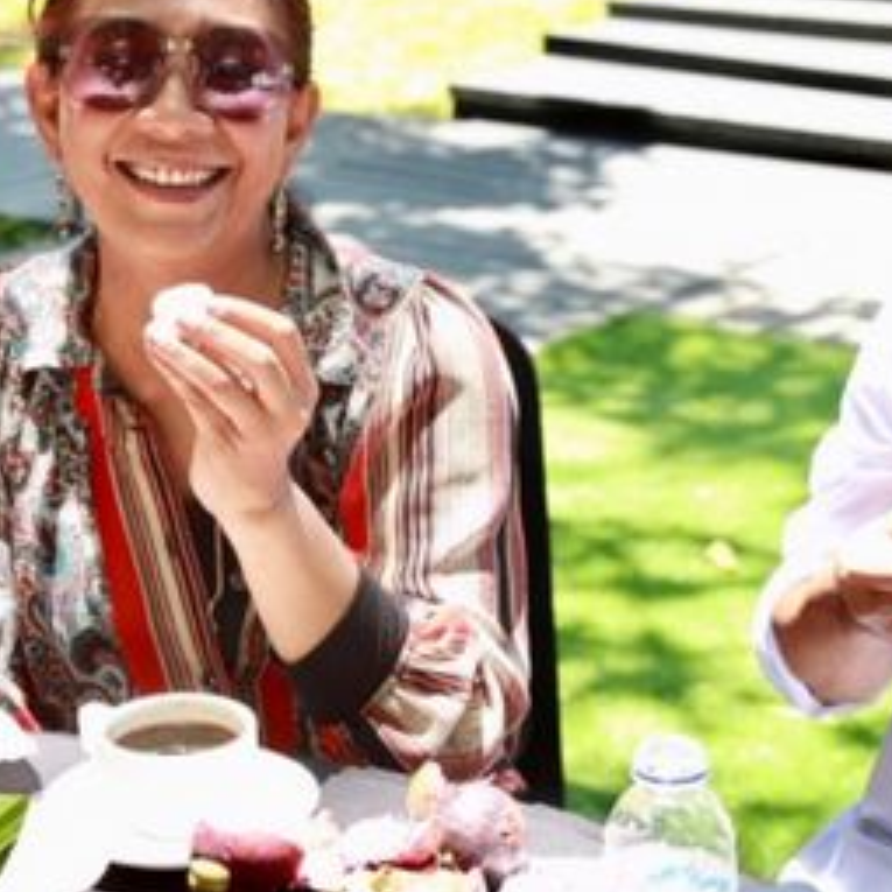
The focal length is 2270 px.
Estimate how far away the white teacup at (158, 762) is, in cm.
201.6
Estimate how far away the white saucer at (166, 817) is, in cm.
197.0
